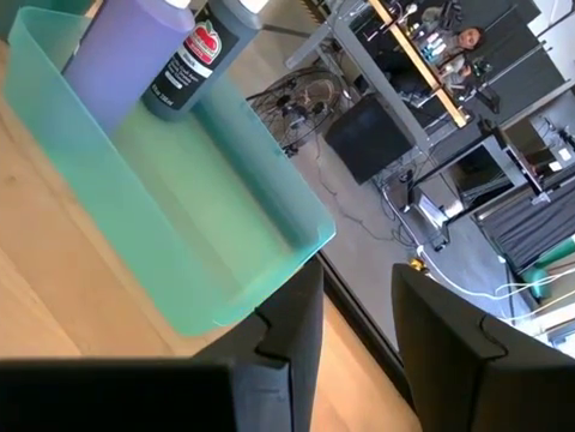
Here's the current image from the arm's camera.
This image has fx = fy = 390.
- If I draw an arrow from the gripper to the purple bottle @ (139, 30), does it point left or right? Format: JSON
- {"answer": "left"}
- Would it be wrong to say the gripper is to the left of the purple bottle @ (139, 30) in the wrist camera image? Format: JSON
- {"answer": "yes"}
